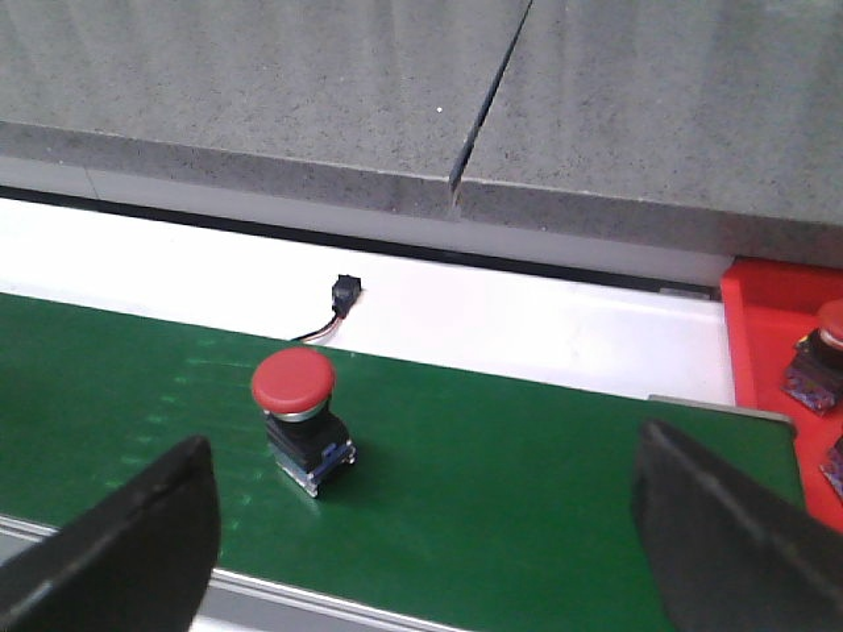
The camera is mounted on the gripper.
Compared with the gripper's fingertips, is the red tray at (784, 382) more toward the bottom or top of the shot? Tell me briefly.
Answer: The red tray at (784, 382) is closer to the top edge than the gripper's fingertips.
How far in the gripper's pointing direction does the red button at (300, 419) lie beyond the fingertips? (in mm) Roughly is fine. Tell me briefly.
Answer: Looks like 158 millimeters.
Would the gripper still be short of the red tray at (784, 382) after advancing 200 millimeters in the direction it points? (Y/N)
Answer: Y.
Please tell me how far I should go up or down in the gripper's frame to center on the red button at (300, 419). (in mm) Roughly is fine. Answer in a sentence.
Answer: It's 82 millimeters down.
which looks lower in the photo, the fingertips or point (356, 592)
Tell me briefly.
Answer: In the photo, point (356, 592) appears lower than the fingertips.
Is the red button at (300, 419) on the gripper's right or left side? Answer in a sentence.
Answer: I'm going with left.
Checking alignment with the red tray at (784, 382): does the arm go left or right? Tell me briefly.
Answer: Going by the photo, right.
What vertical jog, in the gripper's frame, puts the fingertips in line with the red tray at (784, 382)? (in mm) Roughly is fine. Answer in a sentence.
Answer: Shift 141 millimeters down.
